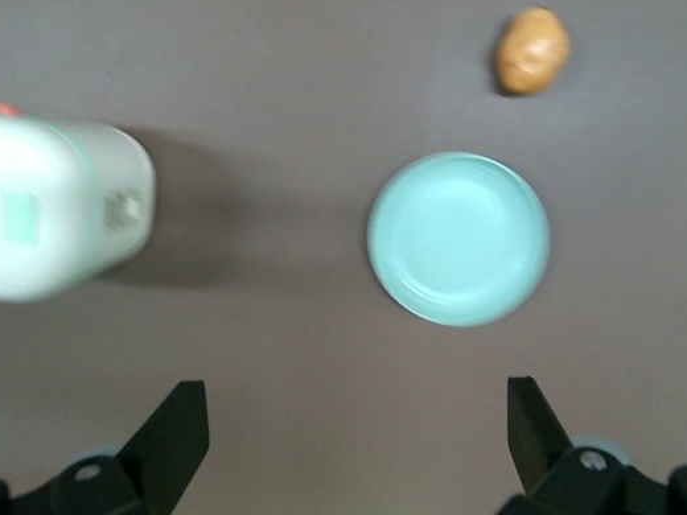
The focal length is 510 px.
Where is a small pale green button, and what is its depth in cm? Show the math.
Pixel: (20, 204)
Endpoints: (21, 192), (21, 244)
Span in pixels = 244 − 192 = 52 px
Real span ≈ 4.6 cm
Distance from the camera = focal length × real span / span in pixels = 510 × 4.6 / 52 = 45.1 cm
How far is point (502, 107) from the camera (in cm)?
58.6
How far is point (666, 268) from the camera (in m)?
0.604
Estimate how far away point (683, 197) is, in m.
0.594
